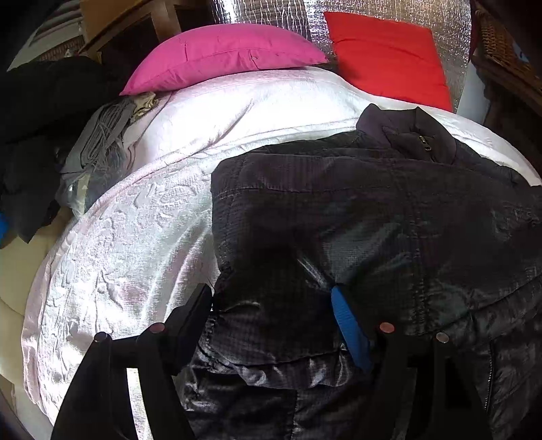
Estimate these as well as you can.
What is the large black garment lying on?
The black garment is lying on a white bed cover.
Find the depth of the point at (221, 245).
13.9 cm
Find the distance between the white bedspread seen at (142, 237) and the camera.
21.0 cm
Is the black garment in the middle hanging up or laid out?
Laid out
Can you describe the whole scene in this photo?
A black garment is spread out on a white, textured bed cover, with a pink cushion and a red cushion at the far end. Dark gripper fingers reach in from the bottom edge, and more dark fabric is piled at the left.
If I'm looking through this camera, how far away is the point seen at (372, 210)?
13.4 cm
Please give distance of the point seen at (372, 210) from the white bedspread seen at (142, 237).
23.4 cm
